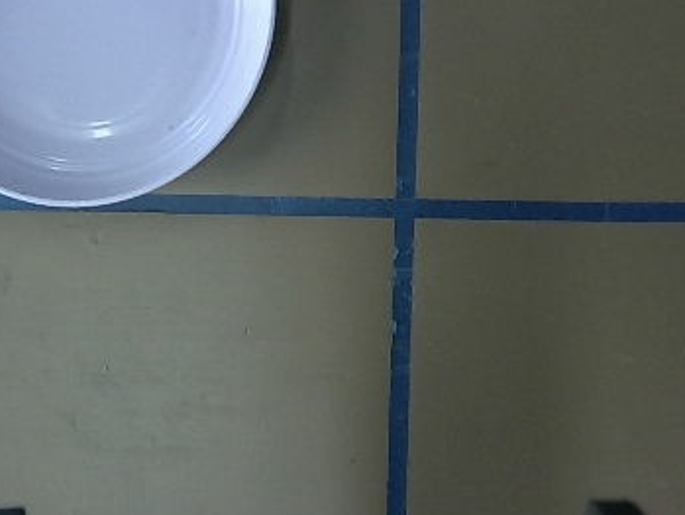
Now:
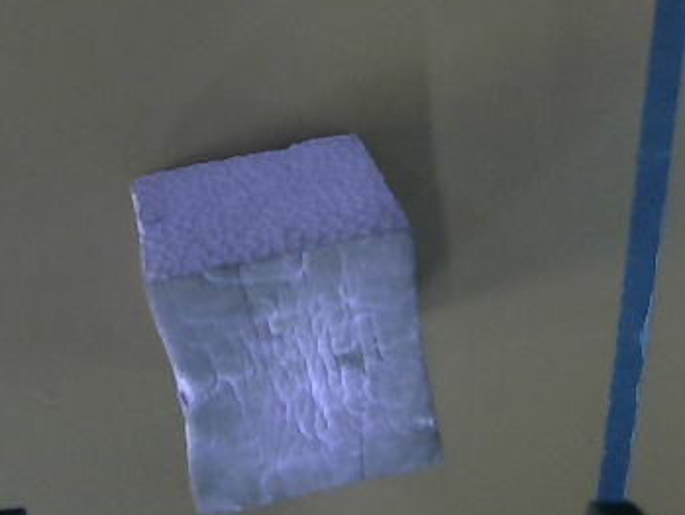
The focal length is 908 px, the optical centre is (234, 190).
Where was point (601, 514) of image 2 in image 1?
on the gripper
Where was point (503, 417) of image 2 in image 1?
out of view
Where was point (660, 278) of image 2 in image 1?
out of view
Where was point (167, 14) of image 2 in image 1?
[631, 252]
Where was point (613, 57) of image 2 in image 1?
out of view
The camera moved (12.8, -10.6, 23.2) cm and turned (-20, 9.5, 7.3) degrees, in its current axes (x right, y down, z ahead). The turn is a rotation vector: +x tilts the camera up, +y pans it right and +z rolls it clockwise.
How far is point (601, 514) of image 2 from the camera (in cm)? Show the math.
Match in image 1: it moves with the camera, so can't triangulate
Estimated depth ≈ 13.8 cm
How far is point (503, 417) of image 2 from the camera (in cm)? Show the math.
Match in image 1: out of view, so can't triangulate
Estimated depth ≈ 27.9 cm
